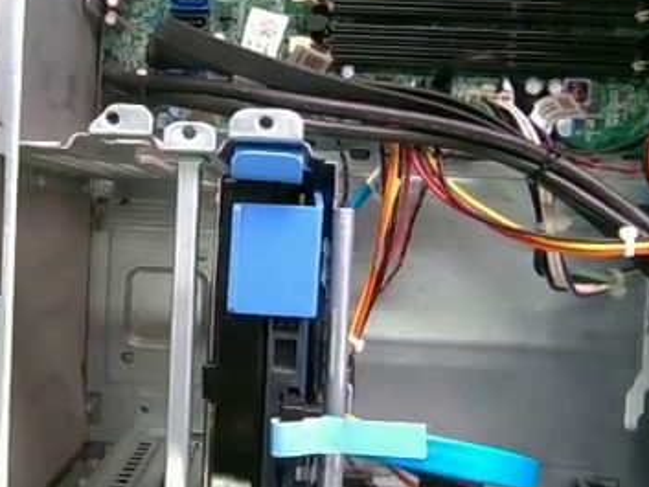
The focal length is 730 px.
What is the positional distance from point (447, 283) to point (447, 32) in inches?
4.28

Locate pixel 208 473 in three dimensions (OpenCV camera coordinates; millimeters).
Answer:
(-28, 56, 175)

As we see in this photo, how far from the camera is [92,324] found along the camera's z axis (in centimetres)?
31.8

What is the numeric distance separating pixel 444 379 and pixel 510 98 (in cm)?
12.6

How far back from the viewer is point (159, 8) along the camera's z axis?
0.302 meters

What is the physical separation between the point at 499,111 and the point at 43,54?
16.7 centimetres

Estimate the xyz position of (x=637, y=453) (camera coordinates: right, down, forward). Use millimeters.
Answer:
(139, 94, 339)

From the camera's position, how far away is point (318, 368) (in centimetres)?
18.2

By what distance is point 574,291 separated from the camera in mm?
284

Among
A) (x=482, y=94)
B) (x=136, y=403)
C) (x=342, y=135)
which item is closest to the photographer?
(x=342, y=135)

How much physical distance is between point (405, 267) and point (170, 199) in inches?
4.32

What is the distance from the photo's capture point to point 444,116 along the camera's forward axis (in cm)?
25.3

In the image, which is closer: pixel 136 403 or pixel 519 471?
pixel 519 471

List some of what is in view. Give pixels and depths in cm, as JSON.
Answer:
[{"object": "disk", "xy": [271, 265], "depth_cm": 17.0}]

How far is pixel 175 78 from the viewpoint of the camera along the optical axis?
251 mm

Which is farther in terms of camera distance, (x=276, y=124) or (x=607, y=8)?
(x=607, y=8)

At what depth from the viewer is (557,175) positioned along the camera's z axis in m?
0.251

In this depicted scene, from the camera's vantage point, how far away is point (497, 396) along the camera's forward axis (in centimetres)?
33.5
